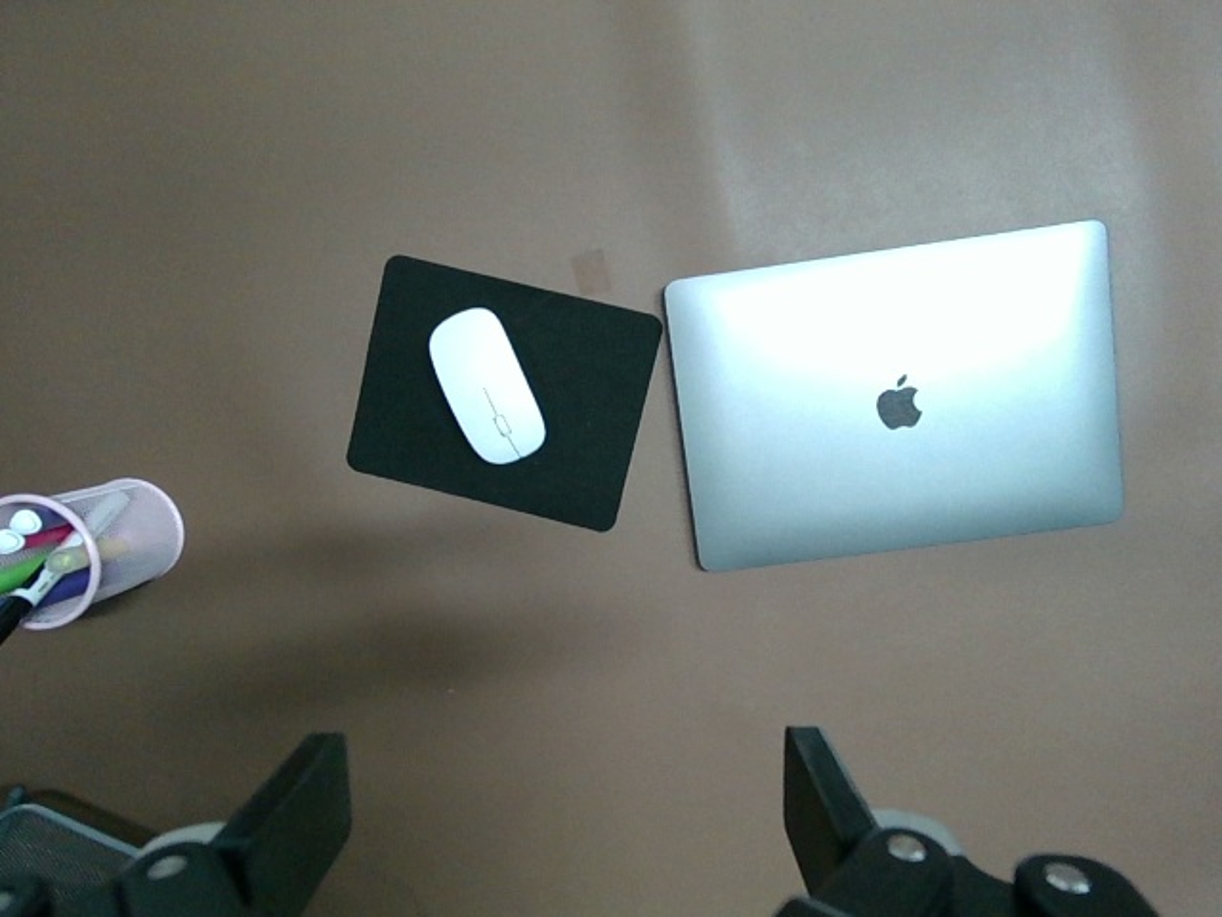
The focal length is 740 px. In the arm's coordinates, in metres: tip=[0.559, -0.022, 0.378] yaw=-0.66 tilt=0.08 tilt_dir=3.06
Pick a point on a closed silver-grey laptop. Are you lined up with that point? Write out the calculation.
Closed silver-grey laptop: at (898, 421)
Where the gripper would land: (640, 481)
Offset right in the image: about 0.183 m
Offset up in the image: about 0.040 m
Image right, in the arm's axes = (cos(yaw), sin(yaw)) = (cos(-0.66), sin(-0.66)) = (0.790, -0.613)
Image up, in the arm's axes = (-sin(yaw), cos(yaw)) = (0.613, 0.790)
Move = offset right * image right + offset up * image up = 0.183 * (0.790, -0.613) + 0.040 * (0.613, 0.790) = (0.169, -0.081) m
New position = tip + move = (0.559, -0.022) + (0.169, -0.081) = (0.728, -0.103) m
Length of the move = sqrt(0.169^2 + (-0.081)^2) = 0.187 m
Lined up (within 0.02 m)? 0.187 >= 0.02, so no
